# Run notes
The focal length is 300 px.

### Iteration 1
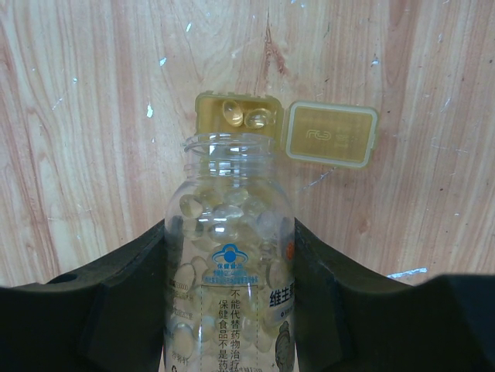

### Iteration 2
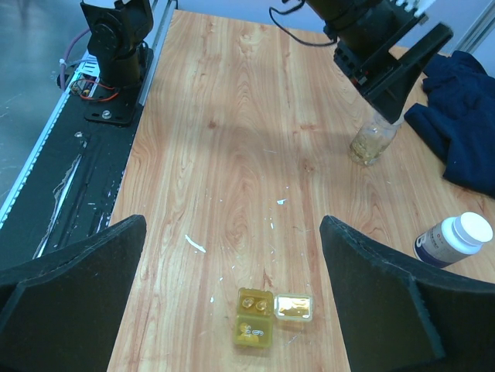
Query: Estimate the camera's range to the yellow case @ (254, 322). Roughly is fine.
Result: Roughly 317mm.
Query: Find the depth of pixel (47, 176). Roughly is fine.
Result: 395mm.
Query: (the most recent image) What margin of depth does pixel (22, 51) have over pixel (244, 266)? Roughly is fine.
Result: Pixel (22, 51) is farther by 143mm.
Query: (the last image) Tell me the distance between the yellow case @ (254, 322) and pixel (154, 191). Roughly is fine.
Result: I get 215mm.
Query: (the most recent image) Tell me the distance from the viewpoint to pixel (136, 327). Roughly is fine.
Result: The camera is 318mm from pixel (136, 327).
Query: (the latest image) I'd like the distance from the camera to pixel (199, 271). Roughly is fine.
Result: Maybe 362mm.
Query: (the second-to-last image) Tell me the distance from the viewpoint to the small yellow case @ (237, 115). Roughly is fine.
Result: The small yellow case @ (237, 115) sits about 155mm away.
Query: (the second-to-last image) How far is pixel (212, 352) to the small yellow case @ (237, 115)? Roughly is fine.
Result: Looks like 108mm.
